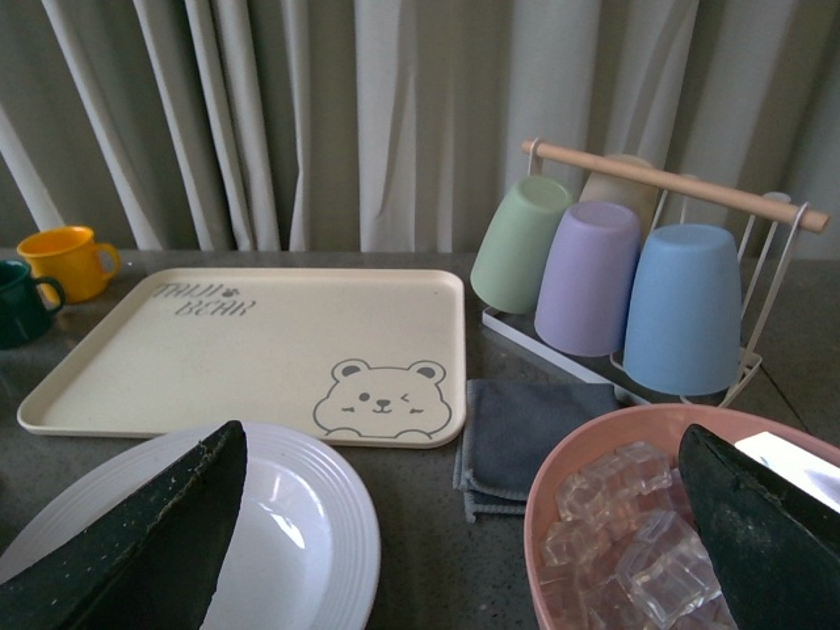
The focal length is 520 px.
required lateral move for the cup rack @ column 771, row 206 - right
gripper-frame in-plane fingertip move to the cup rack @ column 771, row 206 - 23.2 cm right, 4.0 cm down
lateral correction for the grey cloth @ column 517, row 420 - right
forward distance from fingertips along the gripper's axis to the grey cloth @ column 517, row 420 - 23.7 cm
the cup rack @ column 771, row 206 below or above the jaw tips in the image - above
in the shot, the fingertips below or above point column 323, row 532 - above
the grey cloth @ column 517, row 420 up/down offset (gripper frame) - 20.0 cm down
